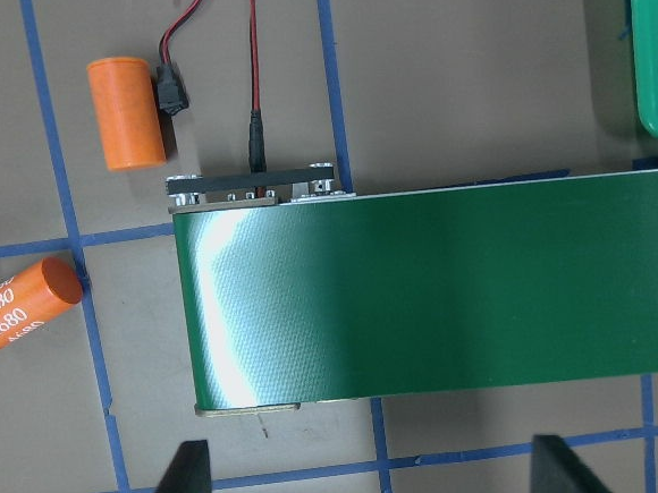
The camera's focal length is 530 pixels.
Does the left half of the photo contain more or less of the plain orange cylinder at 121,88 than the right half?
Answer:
more
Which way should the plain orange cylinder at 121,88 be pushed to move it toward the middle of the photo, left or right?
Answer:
right
